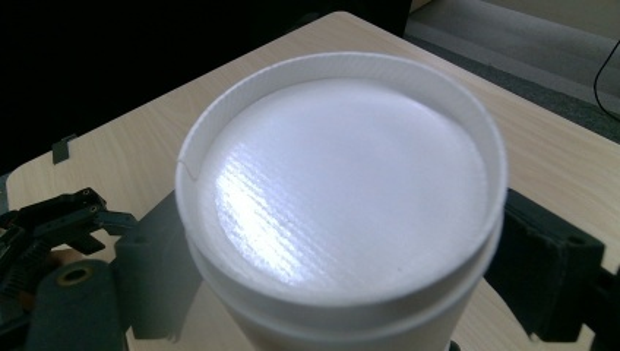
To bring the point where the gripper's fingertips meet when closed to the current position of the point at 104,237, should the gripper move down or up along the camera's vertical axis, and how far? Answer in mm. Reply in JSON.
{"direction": "down", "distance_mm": 63}

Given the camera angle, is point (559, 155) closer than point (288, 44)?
Yes

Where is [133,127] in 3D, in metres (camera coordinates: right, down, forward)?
(-0.255, -0.069, 0.460)

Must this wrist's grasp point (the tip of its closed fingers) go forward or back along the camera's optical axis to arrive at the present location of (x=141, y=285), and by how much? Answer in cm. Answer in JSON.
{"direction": "back", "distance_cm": 4.6}

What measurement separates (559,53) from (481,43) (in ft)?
1.052

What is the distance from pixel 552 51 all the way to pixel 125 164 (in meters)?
1.756

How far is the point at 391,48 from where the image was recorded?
502 mm

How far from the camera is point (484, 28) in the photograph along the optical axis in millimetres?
1603

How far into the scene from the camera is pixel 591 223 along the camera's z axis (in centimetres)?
30.0

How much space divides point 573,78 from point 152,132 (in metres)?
1.608

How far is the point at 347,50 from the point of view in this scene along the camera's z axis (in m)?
0.514

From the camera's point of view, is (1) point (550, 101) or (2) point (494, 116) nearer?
(2) point (494, 116)

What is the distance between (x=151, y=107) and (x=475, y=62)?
4.933ft

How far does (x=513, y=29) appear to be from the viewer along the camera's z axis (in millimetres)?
1559

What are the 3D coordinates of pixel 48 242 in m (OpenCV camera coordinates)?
(-0.200, 0.051, 0.242)

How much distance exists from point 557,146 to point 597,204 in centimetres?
7.6

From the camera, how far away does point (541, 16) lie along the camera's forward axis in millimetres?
1214

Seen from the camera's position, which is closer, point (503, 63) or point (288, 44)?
point (288, 44)

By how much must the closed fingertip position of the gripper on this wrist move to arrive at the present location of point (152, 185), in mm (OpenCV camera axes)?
(-202, 6, 279)

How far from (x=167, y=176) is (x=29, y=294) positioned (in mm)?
188

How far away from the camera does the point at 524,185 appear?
0.333m

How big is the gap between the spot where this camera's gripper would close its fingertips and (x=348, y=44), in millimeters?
471

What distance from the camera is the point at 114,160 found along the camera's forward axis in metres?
0.425

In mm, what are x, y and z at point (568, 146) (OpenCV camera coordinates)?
(292, -32, 356)

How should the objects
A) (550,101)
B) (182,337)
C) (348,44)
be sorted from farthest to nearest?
1. (550,101)
2. (348,44)
3. (182,337)

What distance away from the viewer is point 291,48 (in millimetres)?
535

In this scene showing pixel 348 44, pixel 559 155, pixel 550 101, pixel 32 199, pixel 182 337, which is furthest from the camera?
pixel 550 101
